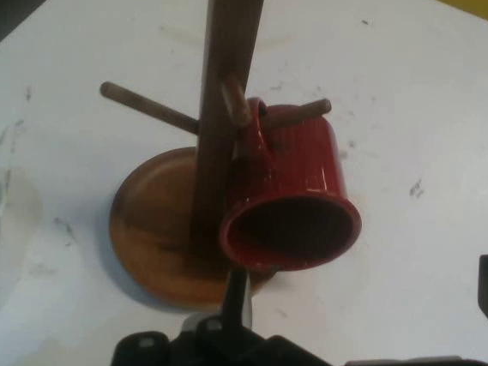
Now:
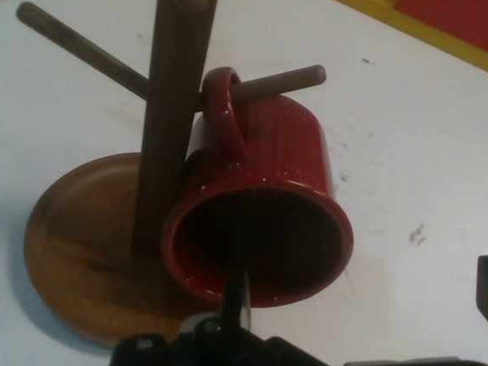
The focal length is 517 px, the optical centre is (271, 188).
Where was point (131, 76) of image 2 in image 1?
[185, 120]
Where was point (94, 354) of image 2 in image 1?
[175, 313]
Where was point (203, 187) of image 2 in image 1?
[247, 199]
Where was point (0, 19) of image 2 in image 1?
[41, 30]
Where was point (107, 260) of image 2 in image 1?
[173, 241]
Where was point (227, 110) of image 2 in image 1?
[259, 141]
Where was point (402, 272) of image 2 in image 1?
[404, 223]
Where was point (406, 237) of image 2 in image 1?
[407, 192]
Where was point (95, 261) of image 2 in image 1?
[165, 244]
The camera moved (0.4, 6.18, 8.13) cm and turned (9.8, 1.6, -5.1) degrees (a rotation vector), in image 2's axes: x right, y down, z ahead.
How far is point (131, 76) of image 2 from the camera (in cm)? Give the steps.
Match in image 1: (185, 120)
Lens distortion: small
Corrected for the turn = (185, 120) rotated by (-9.8, -1.6, 5.1) degrees = (173, 201)
Parallax in y = 201 - 76 = 125 px
Pixels from centre = 201 - 188 = 13 px
Depth = (focal length * move down - pixels from centre * move ahead) / parallax = (517 * 6.18 - 13 * 8.13) / 125 = (3195.06 - 105.69) / 125 = 3089.37 / 125 = 24.7 cm
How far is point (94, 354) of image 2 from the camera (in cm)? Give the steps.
Match in image 1: (175, 313)
Lens distortion: small
Corrected for the turn = (175, 313) rotated by (-9.8, -1.6, 5.1) degrees = (138, 402)
Parallax in y = 402 - 354 = 48 px
Pixels from centre = 402 - 188 = 214 px
Depth = (focal length * move down - pixels from centre * move ahead) / parallax = (517 * 6.18 - 214 * 8.13) / 48 = (3195.06 - 1739.82) / 48 = 1455.24 / 48 = 30.3 cm
